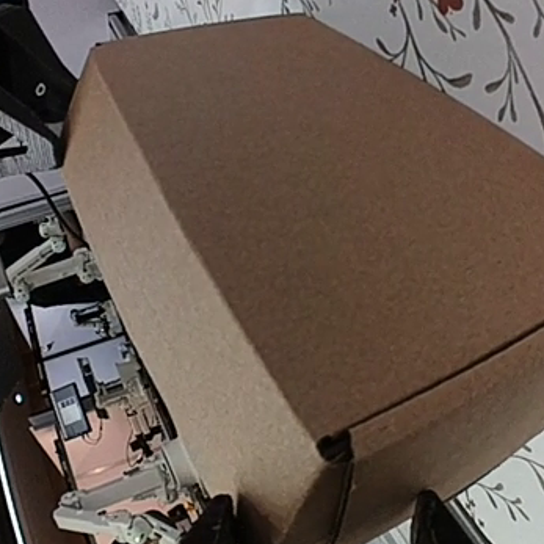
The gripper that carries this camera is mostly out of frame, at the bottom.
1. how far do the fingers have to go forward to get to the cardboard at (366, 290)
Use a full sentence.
The remaining forward travel before the fingers are even with the cardboard at (366, 290) is 14 millimeters.
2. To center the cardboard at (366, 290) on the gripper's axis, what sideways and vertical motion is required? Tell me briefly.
Move the gripper 7 millimeters right and 43 millimeters up.
